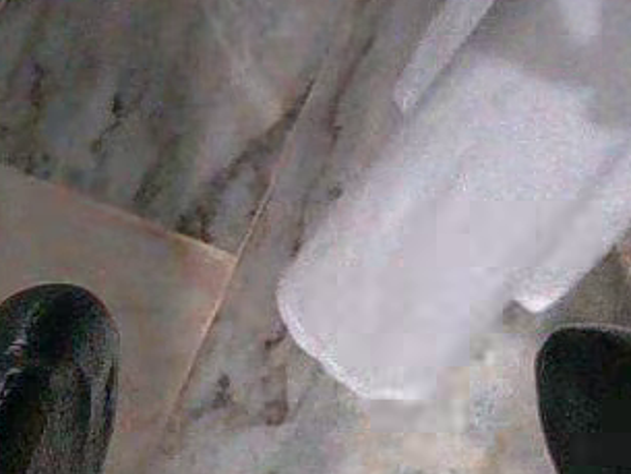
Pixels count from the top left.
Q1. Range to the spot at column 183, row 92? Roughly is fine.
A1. around 75 centimeters

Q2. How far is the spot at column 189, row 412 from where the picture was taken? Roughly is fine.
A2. around 66 centimeters

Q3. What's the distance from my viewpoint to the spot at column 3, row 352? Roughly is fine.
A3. around 8 centimeters

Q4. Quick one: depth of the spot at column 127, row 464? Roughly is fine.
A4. around 65 centimeters

